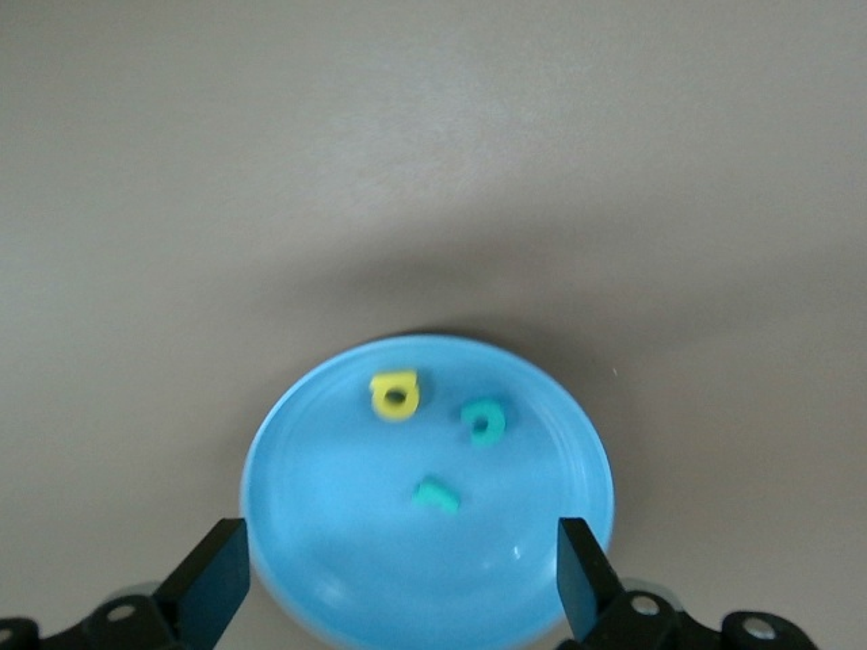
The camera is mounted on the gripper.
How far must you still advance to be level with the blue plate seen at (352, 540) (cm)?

about 12.9 cm

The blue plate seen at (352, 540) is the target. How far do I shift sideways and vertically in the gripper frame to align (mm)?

left: 38 mm, down: 69 mm

